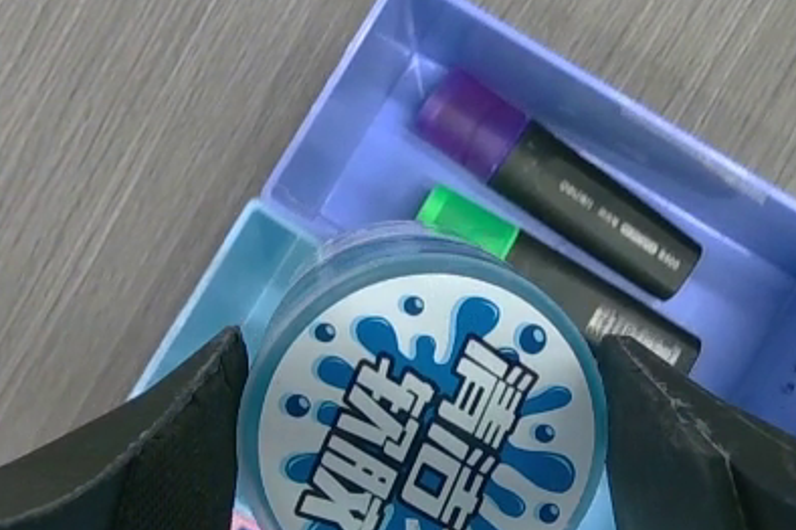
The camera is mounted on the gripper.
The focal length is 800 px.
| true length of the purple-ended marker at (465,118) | 10.5cm |
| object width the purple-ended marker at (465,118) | 2.5cm |
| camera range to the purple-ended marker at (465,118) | 26.4cm |
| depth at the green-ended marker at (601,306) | 26.2cm |
